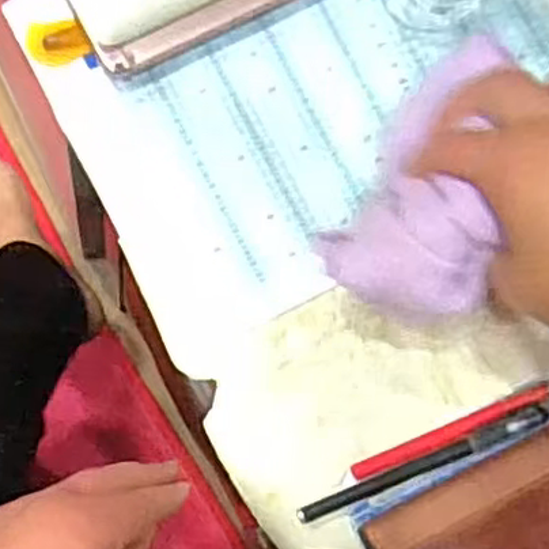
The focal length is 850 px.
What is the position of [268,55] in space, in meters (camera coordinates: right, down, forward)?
(-0.005, -0.122, 0.509)

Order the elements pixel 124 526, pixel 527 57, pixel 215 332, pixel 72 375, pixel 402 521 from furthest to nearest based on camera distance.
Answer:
pixel 72 375 → pixel 527 57 → pixel 215 332 → pixel 402 521 → pixel 124 526

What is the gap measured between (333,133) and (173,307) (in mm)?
135

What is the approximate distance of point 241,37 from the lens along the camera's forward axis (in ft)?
1.67

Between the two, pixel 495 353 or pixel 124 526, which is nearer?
pixel 124 526

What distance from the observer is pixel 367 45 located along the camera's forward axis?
0.52 meters

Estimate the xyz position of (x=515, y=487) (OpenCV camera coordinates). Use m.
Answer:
(0.121, 0.108, 0.433)

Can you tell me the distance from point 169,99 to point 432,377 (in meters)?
0.21

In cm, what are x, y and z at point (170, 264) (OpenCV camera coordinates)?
(-5.7, -0.5, 47.0)

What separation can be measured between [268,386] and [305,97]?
16.7cm

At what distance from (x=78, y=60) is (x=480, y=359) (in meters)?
0.28

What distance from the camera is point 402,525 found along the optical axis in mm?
419

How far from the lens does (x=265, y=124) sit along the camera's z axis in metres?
0.50

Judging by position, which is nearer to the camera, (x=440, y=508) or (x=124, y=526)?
(x=124, y=526)

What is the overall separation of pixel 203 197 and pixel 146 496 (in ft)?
0.56

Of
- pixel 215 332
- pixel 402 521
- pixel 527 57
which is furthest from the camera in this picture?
pixel 527 57

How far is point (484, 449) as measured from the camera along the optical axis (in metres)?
0.45

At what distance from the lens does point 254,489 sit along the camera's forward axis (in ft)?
1.47

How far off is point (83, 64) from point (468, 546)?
0.33 meters

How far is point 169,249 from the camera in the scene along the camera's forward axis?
472mm

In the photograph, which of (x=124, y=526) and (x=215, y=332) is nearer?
(x=124, y=526)

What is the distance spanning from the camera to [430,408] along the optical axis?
0.47 metres

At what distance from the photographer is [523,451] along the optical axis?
449 millimetres
